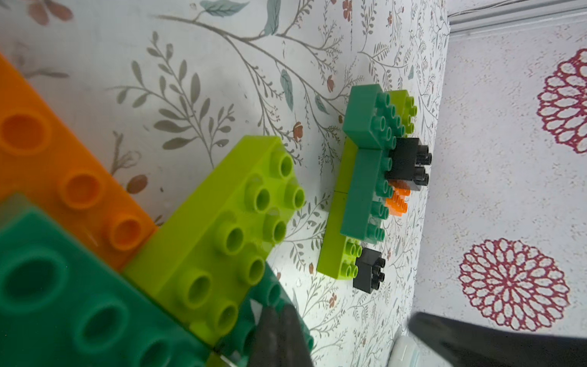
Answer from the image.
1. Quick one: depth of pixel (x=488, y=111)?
23.8in or so.
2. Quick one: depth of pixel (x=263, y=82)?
5.1in or so.
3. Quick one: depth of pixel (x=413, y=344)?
19.2in or so.
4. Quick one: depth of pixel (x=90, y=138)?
3.0in or so.
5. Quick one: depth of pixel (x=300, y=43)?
5.9in or so.
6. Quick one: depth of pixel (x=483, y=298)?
23.5in or so.
